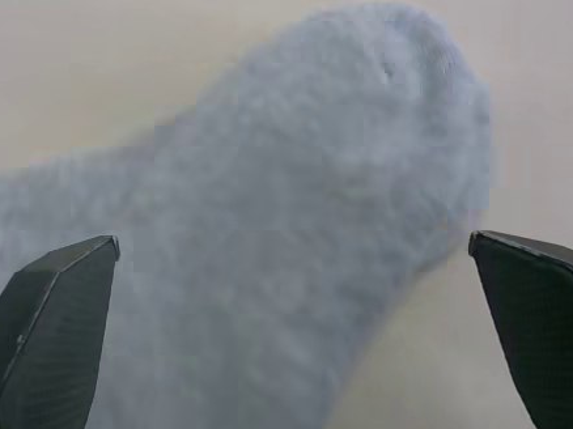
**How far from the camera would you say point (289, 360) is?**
The camera sees point (289, 360) at a depth of 12.3 centimeters.

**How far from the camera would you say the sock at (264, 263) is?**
The camera sees the sock at (264, 263) at a depth of 13.3 centimeters.

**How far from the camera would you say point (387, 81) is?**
The camera sees point (387, 81) at a depth of 14.6 centimeters.

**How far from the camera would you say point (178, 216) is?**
The camera sees point (178, 216) at a depth of 14.6 centimeters.

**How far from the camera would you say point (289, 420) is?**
The camera sees point (289, 420) at a depth of 11.7 centimeters.

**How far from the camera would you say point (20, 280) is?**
The camera sees point (20, 280) at a depth of 7.0 centimeters.

